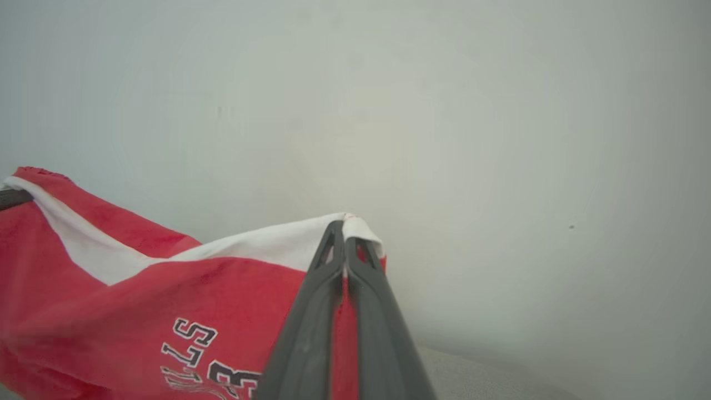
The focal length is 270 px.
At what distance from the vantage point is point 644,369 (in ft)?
1.533

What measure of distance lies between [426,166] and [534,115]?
0.151 meters

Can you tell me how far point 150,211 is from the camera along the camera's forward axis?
0.593 meters

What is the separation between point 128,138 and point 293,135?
1.189 ft

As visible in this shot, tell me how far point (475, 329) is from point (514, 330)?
0.222 feet

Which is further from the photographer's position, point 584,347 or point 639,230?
point 584,347

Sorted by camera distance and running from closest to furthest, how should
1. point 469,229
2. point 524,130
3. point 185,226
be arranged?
point 524,130 → point 469,229 → point 185,226

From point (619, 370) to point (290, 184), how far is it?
702 mm

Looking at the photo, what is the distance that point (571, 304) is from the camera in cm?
45.0

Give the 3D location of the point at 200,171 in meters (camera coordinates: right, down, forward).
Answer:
(-0.298, -0.092, 0.519)

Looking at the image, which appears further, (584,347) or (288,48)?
(584,347)

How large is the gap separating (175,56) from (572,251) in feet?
2.329

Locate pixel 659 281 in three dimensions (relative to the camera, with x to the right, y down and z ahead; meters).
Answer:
(0.468, 0.096, 0.396)

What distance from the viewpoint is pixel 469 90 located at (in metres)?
0.358

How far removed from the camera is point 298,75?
40.6 centimetres

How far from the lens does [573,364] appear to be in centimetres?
50.0

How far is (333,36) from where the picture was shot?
1.231 ft

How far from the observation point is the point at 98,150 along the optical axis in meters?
0.557

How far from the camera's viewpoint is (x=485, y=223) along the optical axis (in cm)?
42.8

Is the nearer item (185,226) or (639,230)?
(639,230)

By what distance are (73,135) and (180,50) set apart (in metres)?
0.357

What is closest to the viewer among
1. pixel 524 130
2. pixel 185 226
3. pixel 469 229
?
pixel 524 130

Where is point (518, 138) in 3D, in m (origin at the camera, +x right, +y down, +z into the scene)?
(0.222, -0.111, 0.368)
